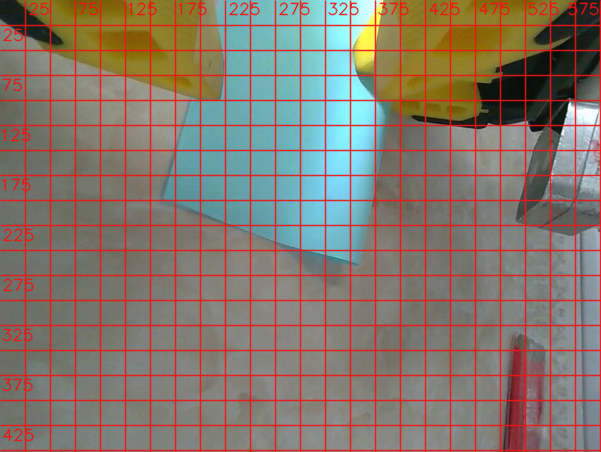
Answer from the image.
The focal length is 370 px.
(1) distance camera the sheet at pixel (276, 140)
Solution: It's roughly 15.3 cm from the lens.
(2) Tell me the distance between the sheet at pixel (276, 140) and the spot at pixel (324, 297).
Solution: Looks like 7.4 cm.
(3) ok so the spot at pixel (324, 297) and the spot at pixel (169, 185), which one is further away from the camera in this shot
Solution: The spot at pixel (324, 297) is further away.
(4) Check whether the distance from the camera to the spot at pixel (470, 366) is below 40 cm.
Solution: Yes
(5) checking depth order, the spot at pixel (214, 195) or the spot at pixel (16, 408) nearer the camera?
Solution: The nearer one is the spot at pixel (16, 408).
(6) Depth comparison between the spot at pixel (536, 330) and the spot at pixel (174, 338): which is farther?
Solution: The spot at pixel (536, 330) is the farther one.
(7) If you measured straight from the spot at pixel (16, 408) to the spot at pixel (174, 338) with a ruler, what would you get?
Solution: ~4.3 cm
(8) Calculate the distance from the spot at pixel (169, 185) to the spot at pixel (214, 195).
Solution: Somewhere around 1.7 cm.
